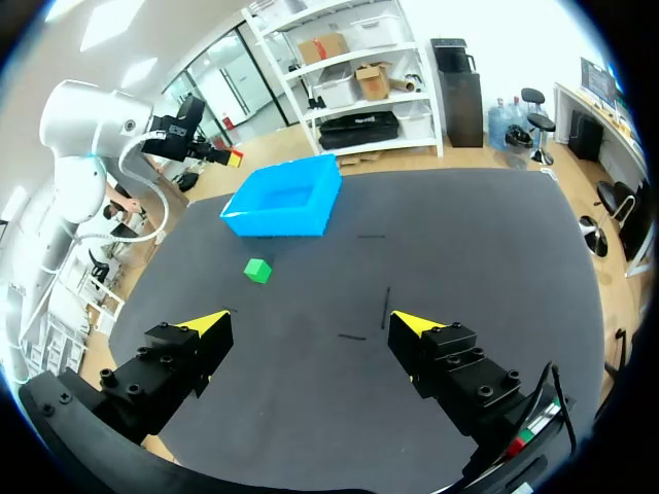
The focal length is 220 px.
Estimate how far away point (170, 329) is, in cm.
6.9
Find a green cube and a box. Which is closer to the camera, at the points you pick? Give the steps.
Green cube: pixel (257, 270), depth ≈ 35.2 cm
Box: pixel (284, 201), depth ≈ 50.4 cm
Compare the depths: 35.2 < 50.4
Closer: green cube
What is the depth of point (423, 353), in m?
0.071
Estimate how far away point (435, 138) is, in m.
1.459
